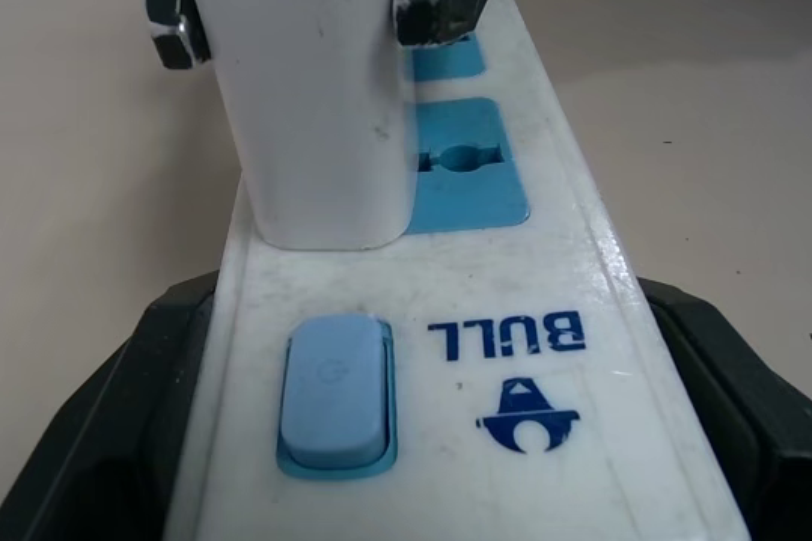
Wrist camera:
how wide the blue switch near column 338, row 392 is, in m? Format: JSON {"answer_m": 0.012}
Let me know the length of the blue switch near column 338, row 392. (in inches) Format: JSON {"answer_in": 0.7}
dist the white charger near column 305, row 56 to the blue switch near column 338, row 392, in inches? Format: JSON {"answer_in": 1.4}
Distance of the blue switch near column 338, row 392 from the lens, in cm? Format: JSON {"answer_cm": 6.5}
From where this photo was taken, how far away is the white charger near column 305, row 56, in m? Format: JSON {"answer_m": 0.065}
